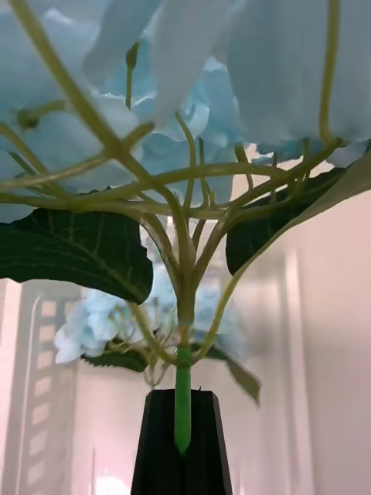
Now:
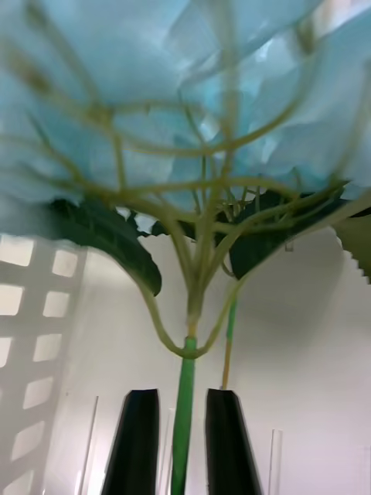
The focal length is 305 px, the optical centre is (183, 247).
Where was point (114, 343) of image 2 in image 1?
[96, 420]
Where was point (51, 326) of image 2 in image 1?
[59, 418]
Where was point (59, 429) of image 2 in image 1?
[71, 474]
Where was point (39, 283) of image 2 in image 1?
[49, 398]
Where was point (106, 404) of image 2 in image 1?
[95, 456]
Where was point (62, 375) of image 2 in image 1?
[68, 443]
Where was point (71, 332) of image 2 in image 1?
[70, 417]
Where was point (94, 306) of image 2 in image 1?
[82, 399]
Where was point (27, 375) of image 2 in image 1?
[50, 450]
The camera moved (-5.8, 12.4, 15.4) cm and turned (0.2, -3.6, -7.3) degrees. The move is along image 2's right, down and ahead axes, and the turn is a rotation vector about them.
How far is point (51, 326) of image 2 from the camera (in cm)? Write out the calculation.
Same point in image 1: (59, 418)
Lens distortion: small
Without the rotation = (59, 418) rotated by (-0.2, 3.6, 7.3) degrees = (60, 400)
Shift in y = 400 - 326 = 74 px
Pixels from centre = 400 - 247 = 153 px
Depth = (focal length × move down - pixels from centre × move ahead) / shift = (305 × 12.4 - 153 × 15.4) / 74 = (3782 - 2356.2) / 74 = 1425.8 / 74 = 19.3 cm
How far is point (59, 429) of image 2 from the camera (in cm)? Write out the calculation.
Same point in image 1: (71, 474)
Lens distortion: too large to triangulate
Depth by eye ≈ 17.9 cm
